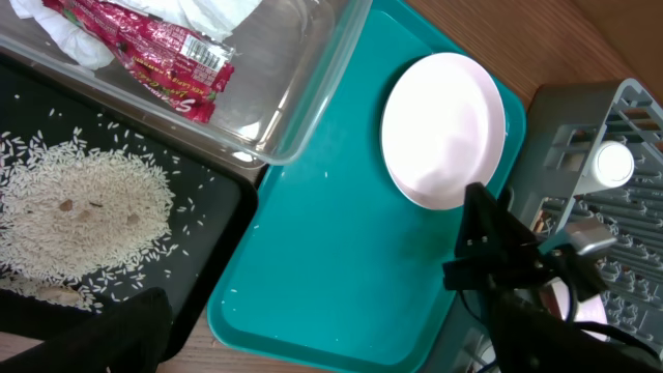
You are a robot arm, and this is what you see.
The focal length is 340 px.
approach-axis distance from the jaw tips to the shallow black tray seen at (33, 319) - 5.3 inches
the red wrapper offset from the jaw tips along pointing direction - 8.5 inches
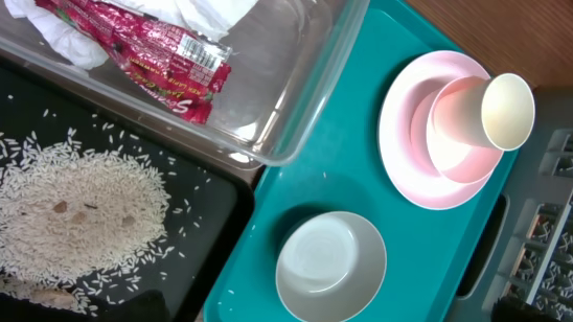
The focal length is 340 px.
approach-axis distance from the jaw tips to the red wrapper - 8.0 inches
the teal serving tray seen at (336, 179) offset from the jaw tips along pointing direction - 10.8 inches
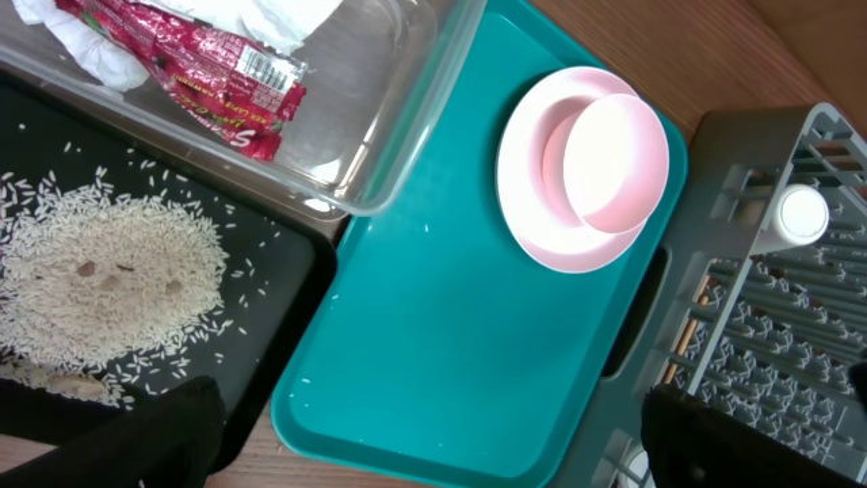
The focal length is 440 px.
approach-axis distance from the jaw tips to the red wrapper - 8.6 inches
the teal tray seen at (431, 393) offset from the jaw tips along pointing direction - 9.0 inches
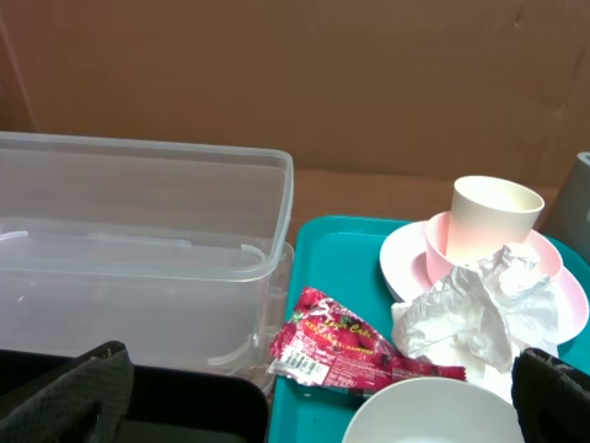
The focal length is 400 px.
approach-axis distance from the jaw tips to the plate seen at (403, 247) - 11.4 inches
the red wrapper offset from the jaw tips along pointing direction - 5.6 inches
